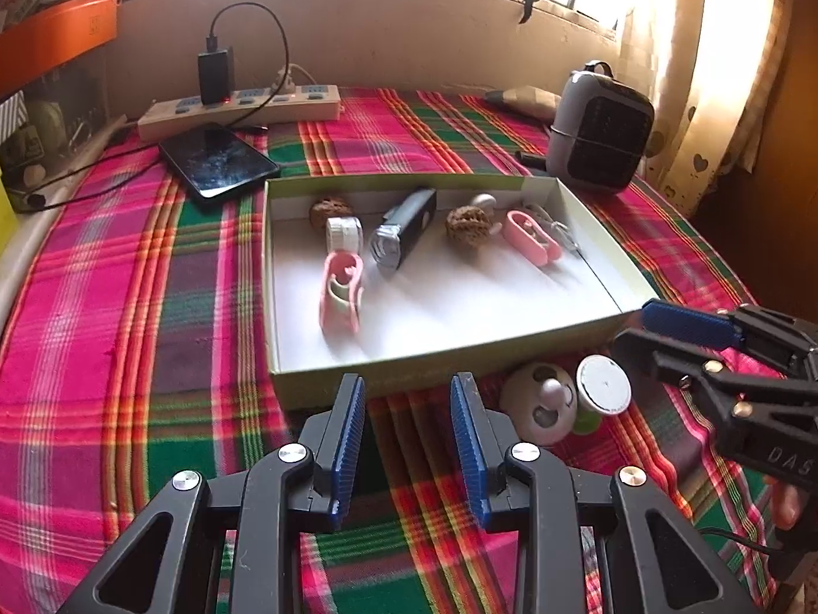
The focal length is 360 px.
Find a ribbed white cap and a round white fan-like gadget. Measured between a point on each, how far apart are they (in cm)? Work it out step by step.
Ribbed white cap: pixel (343, 233), depth ≈ 20.9 cm
Round white fan-like gadget: pixel (540, 403), depth ≈ 16.2 cm
Offset across the image ≈ 13.6 cm
Depth offset = 20.9 − 16.2 = 4.7 cm
Total distance = √(offset across the image² + depth offset²) = √(13.6² + 4.7²) = 14.4 cm
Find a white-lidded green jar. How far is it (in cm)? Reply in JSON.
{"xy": [601, 387], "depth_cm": 15.7}
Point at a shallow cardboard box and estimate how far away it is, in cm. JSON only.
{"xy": [447, 358], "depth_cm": 15.7}
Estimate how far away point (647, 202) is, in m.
0.399
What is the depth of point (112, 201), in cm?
24.1
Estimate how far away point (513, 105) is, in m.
0.501
